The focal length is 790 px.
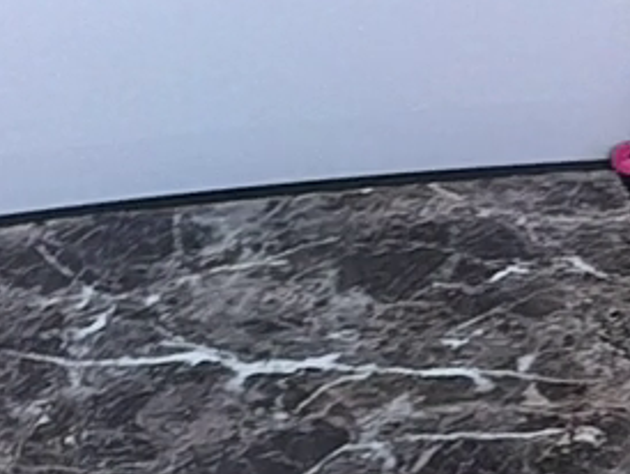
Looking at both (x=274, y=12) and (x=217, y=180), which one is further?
(x=217, y=180)

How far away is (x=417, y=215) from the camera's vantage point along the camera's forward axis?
0.521m

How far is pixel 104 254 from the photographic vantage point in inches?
19.59

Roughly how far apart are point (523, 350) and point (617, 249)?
0.116 meters

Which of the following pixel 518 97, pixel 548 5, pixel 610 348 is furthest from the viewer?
pixel 518 97

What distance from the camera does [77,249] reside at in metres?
0.502

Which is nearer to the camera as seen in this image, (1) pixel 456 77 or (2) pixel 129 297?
(2) pixel 129 297

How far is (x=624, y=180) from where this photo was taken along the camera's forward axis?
0.567m

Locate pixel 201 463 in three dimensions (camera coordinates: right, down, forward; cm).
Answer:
(-5.8, 11.3, 38.3)

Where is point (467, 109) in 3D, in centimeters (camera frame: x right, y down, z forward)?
(10.9, -9.2, 55.2)

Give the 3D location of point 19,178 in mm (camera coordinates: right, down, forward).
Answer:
(-210, -43, 535)

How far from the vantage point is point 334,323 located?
450 millimetres

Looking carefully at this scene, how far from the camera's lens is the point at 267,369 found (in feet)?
1.404

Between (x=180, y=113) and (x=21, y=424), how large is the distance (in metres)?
0.230

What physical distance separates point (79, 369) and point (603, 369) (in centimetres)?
29.7

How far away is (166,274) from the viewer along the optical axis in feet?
1.585

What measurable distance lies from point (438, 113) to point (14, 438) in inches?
13.86

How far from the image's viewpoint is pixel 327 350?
436 mm

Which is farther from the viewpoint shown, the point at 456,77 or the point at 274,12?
the point at 456,77

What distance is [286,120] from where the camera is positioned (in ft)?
1.762

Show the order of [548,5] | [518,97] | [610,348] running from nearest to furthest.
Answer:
[610,348] → [548,5] → [518,97]

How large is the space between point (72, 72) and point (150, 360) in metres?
0.195

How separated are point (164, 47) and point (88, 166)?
10.6 cm
